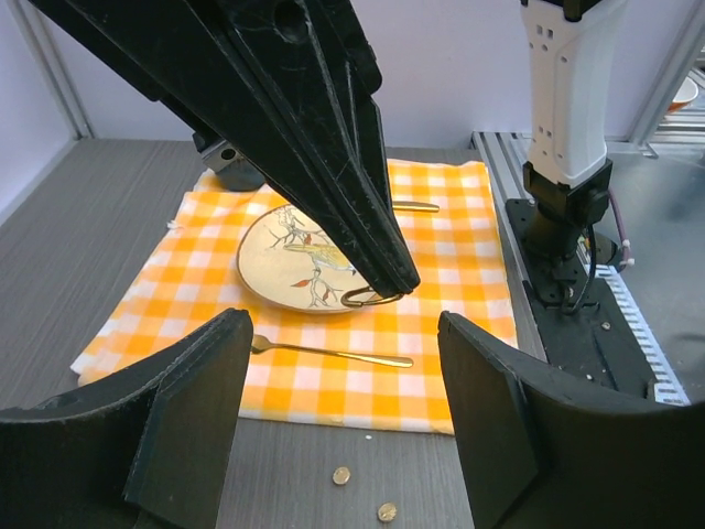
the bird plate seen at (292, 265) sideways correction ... 7 centimetres to the left
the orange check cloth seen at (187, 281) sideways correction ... 19 centimetres to the left
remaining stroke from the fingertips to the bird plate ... 26 centimetres
